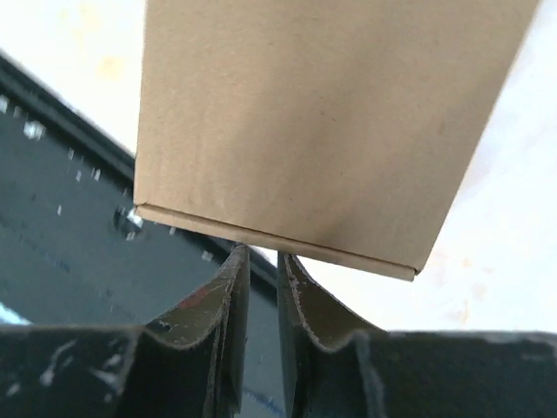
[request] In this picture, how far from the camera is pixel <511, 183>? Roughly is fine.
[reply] 174 millimetres from the camera.
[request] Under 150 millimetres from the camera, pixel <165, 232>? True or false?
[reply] False.
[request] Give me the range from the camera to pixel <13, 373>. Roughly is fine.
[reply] Its depth is about 32 millimetres.
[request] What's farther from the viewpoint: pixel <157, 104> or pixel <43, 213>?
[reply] Pixel <43, 213> is further away.
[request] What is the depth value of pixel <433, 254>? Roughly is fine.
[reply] Depth: 193 millimetres.
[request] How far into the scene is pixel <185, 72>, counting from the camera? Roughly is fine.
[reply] About 112 millimetres.
